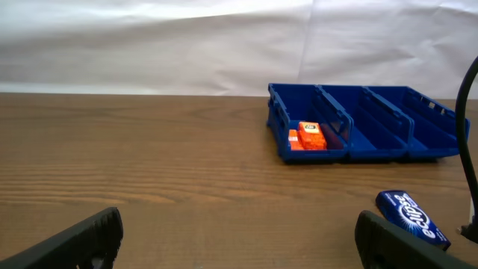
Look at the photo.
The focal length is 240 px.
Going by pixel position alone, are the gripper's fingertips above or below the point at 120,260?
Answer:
Above
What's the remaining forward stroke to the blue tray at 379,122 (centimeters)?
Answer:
34.4 cm
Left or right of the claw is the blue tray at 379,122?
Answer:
Right
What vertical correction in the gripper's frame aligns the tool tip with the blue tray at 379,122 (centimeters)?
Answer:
Down 9.9 cm
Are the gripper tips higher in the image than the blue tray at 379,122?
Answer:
No
